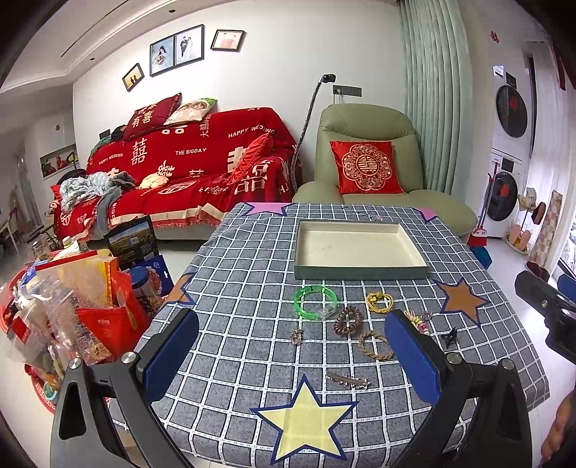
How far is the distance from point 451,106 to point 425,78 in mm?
413

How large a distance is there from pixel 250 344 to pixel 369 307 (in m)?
0.214

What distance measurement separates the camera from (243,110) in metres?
1.576

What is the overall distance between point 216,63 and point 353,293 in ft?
7.389

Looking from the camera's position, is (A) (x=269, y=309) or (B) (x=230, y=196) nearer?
(A) (x=269, y=309)

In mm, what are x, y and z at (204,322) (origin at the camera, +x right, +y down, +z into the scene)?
(-149, 131, 351)

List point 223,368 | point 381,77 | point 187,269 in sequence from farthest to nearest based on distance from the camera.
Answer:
point 381,77 > point 187,269 > point 223,368

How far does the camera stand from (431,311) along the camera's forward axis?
1.118 feet

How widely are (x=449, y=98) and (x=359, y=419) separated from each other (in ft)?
5.267

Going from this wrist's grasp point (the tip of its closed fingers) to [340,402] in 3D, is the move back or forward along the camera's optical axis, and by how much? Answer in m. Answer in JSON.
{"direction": "forward", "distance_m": 0.099}

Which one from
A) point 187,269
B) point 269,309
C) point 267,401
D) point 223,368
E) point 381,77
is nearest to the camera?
point 267,401

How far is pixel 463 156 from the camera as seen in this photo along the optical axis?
0.956 m

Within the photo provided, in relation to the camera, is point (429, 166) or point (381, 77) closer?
point (429, 166)

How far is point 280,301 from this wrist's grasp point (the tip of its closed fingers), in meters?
0.273

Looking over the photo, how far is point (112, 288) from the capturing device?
485 mm

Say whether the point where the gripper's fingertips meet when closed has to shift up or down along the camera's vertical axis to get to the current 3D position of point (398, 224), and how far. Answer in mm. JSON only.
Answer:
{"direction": "up", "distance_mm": 98}

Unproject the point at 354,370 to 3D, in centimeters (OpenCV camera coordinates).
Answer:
(9.1, 17.5, 26.9)

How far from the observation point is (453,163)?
40.84 inches

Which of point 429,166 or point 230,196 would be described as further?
point 429,166

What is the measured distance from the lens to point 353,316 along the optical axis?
0.358m

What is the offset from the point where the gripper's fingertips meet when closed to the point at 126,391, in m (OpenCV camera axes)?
(-0.052, 0.012, -0.086)

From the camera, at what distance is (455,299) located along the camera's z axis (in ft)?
1.173

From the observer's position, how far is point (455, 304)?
0.348m

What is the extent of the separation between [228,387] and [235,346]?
71 millimetres

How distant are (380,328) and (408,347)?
28.4 centimetres

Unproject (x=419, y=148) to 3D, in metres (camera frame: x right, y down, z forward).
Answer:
(0.988, -0.750, 1.379)

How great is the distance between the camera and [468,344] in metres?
0.264
